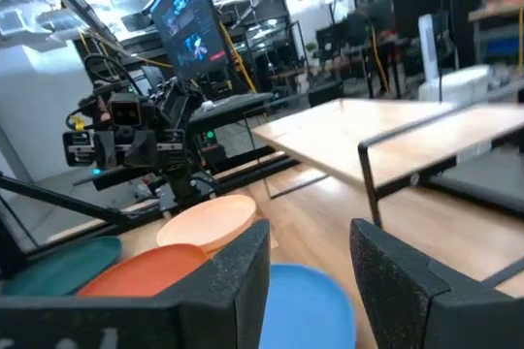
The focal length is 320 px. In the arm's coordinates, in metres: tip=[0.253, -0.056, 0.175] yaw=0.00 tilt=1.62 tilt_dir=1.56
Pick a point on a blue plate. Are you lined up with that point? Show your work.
Blue plate: at (309, 321)
Going straight down, the gripper lands: below the image
Error right in the image ≈ -0.032 m
Error up in the image ≈ 0.149 m
Image right, in the arm's axes = (cos(yaw), sin(yaw)) = (cos(0.00), sin(0.00)) = (1.000, 0.000)
Image up, in the arm's axes = (-sin(yaw), cos(yaw)) = (0.000, 1.000)
Move = error right · image right + error up · image up = -0.032 · (1.000, 0.000) + 0.149 · (0.000, 1.000) = (-0.032, 0.149) m
Goal = tip + move = (0.253, -0.056) + (-0.032, 0.149) = (0.221, 0.093) m
Length of the move = √((-0.032)² + 0.149²) = 0.152 m
Lined up (within 0.02 m)? 0.152 ≥ 0.02, so no
